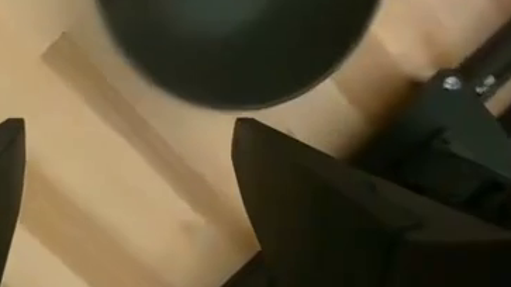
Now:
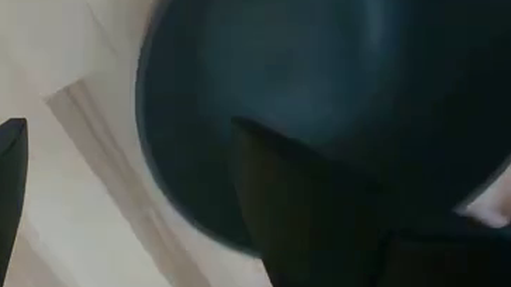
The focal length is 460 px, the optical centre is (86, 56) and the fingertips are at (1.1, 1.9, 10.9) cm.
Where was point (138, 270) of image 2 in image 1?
[154, 194]
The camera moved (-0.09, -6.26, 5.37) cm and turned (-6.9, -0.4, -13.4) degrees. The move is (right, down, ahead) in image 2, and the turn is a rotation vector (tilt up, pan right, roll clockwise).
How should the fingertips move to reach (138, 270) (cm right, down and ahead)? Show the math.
Same point in image 1: (154, 194)
Lens distortion: small
Corrected for the turn = (154, 194) rotated by (6.9, 0.4, 13.4) degrees = (129, 148)
Disparity in y = 148 - 270 = -122 px
Pixels from centre = 148 - 56 = 92 px
Depth = (focal length × move down - pixels from centre × move ahead) / disparity = (460 × (-6.26) - 92 × 5.37) / (-122) = (-2879.6 - 494.04) / (-122) = -3373.64 / (-122) = 27.7 cm
Right of the camera ≈ 3.2 cm
Down from the camera ≈ 13.0 cm
From the fingertips = (right, down, depth) - fingertips = (3.2, 13.0, 27.7) - (1.1, 1.9, 10.9) = (2.1, 11.1, 16.8) cm
Between the fingers? no
